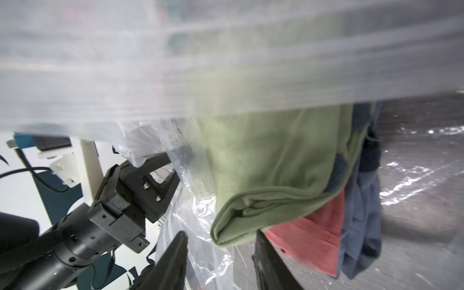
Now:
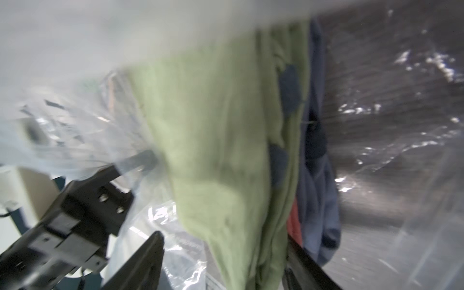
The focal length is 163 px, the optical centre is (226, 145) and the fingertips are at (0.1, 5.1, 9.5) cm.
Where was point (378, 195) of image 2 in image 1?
[423, 212]
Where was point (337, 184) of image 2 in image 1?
[381, 197]
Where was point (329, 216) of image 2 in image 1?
[371, 227]
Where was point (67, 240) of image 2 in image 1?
[119, 220]
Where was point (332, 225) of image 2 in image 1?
[373, 235]
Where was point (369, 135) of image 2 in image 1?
[422, 156]
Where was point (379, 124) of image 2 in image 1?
[435, 147]
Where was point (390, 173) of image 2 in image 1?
[440, 193]
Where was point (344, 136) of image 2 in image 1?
[395, 154]
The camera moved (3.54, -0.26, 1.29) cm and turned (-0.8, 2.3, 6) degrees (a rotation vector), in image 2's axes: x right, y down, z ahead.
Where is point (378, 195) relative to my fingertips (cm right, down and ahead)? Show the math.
In image 1: (423, 212)
Lens distortion: small
Corrected for the turn = (423, 212) rotated by (0.8, -2.3, -6) degrees = (412, 187)
Parallax in x = 412 - 378 = 34 px
Pixels from centre = 412 - 226 = 186 px
Depth = (focal length * move right - pixels from centre * move ahead) / parallax = (163 * 3.54 - 186 * 1.29) / 34 = (577.02 - 239.94) / 34 = 337.08 / 34 = 9.9 cm
Right of the camera ~ 9.3 cm
Down from the camera ~ 2.8 cm
Offset = (right, down, depth) - fingertips = (9.3, 2.8, 9.9) - (0.1, 5.1, 9.5) = (9.2, -2.3, 0.4) cm
Between the fingers? no
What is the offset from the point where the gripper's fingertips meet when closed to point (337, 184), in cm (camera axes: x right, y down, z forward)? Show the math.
In image 1: (381, 197)
Lens distortion: small
Corrected for the turn = (381, 197) rotated by (0.8, -2.3, -6) degrees = (373, 177)
Parallax in x = 373 - 337 = 36 px
Pixels from centre = 373 - 226 = 147 px
Depth = (focal length * move right - pixels from centre * move ahead) / parallax = (163 * 3.54 - 147 * 1.29) / 36 = (577.02 - 189.63) / 36 = 387.39 / 36 = 10.8 cm
Right of the camera ~ 7.4 cm
Down from the camera ~ 2.4 cm
Offset = (right, down, depth) - fingertips = (7.4, 2.4, 10.8) - (0.1, 5.1, 9.5) = (7.3, -2.7, 1.3) cm
Between the fingers? no
